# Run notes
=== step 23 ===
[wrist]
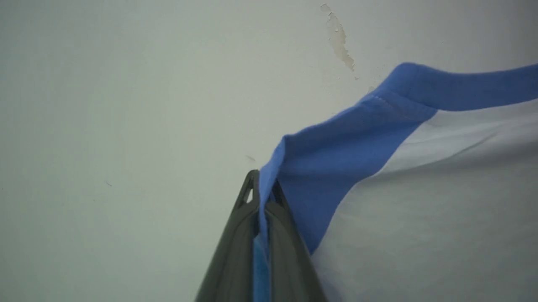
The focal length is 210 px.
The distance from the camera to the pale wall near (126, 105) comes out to 0.293 m.
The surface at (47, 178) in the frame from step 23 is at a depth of 0.303 m.
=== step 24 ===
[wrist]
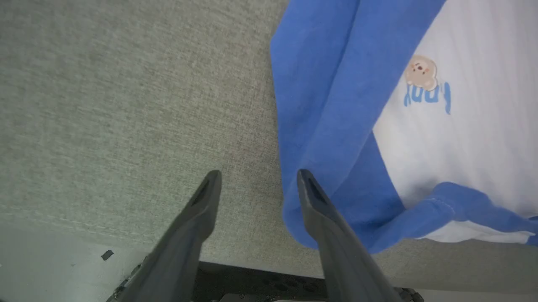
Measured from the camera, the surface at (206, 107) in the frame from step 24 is 0.118 m away.
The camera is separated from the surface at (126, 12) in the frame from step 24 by 0.105 m.
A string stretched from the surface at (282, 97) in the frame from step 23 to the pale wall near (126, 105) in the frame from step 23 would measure 0.223 m.
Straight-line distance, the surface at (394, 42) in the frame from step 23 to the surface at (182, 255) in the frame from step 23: 0.429 m.
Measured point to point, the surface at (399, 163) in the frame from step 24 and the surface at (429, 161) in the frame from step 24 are 0.025 m apart.
